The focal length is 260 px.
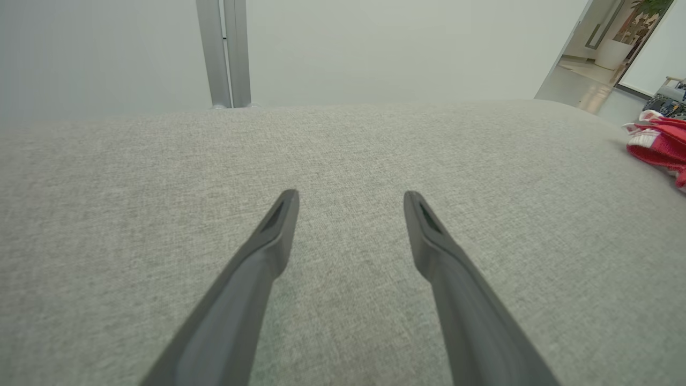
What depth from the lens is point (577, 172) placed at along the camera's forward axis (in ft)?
0.745

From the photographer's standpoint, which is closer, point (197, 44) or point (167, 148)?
point (167, 148)

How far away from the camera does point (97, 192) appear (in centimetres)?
13.0

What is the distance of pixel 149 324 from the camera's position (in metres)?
0.088

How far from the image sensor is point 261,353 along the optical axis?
8.6 cm

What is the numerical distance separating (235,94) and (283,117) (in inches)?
13.42

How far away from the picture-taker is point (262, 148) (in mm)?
186

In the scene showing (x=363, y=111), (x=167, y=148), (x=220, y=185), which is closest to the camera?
(x=220, y=185)

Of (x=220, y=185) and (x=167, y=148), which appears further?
(x=167, y=148)

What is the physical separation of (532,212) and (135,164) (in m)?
0.250

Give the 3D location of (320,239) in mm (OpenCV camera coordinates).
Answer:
(-10, 27, 127)

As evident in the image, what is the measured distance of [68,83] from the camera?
1.305 feet

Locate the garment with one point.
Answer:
(662, 145)

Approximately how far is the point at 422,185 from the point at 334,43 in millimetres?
466

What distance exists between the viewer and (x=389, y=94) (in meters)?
0.665

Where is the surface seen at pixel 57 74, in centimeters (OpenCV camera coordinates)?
(-44.6, -17.1, 38.5)

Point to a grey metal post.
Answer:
[224,53]

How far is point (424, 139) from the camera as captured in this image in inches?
9.19
